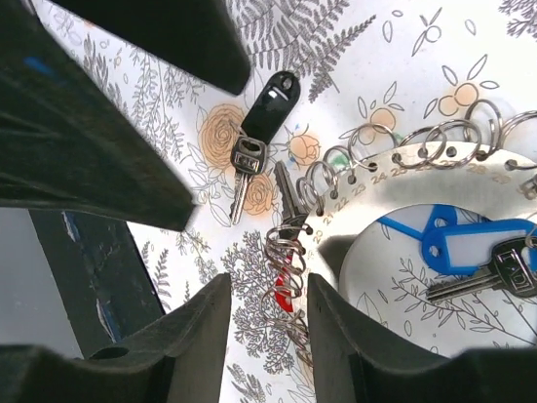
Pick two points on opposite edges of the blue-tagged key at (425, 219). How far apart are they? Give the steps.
Physical size ~ 2.7 cm
Opposite edges: (396, 229), (455, 210)
Apparent size = sqrt((455 - 396)**2 + (229 - 210)**2) = 62 px
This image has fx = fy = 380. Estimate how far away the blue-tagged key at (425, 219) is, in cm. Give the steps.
Depth = focal length * physical size / apparent size = 380 * 2.7 / 62 = 16.5 cm
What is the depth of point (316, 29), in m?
0.20
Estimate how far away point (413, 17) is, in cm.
17.2
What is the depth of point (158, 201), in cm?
9.0
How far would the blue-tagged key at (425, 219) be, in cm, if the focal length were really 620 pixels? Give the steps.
Depth = focal length * physical size / apparent size = 620 * 2.7 / 62 = 27.0 cm
